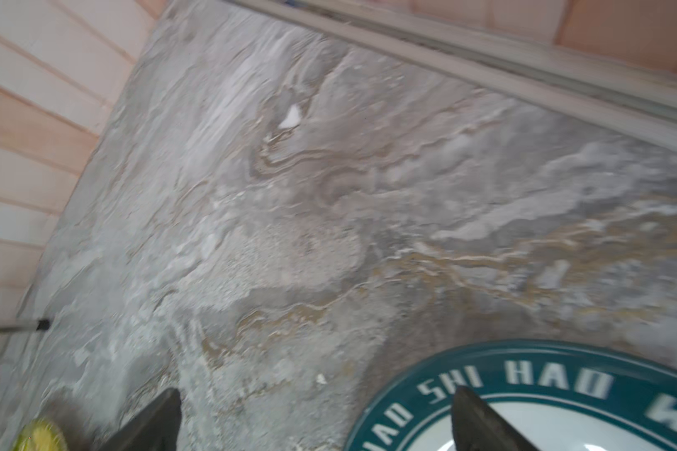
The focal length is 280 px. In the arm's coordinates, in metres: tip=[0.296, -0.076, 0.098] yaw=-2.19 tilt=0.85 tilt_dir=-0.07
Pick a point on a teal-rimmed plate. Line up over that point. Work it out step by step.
Teal-rimmed plate: pixel (540, 378)
Going straight down, the gripper lands at: (384, 362)
Gap right in the picture ~ 0.073 m
Gap up in the picture ~ 0.001 m
Picture right, in the arm's axes = (cos(yaw), sin(yaw)) = (cos(-2.19), sin(-2.19)) = (-0.580, -0.814)
Picture up, in the arm's axes = (-sin(yaw), cos(yaw)) = (0.814, -0.580)
Move = gap right * picture right + gap up * picture up = 0.073 * (-0.580, -0.814) + 0.001 * (0.814, -0.580) = (-0.042, -0.060) m
Target = tip + move = (0.296, -0.076) + (-0.042, -0.060) = (0.254, -0.136) m
Distance to move = sqrt((-0.042)**2 + (-0.060)**2) = 0.073 m
Lined up already (within 0.02 m)? 0.073 >= 0.02, so no
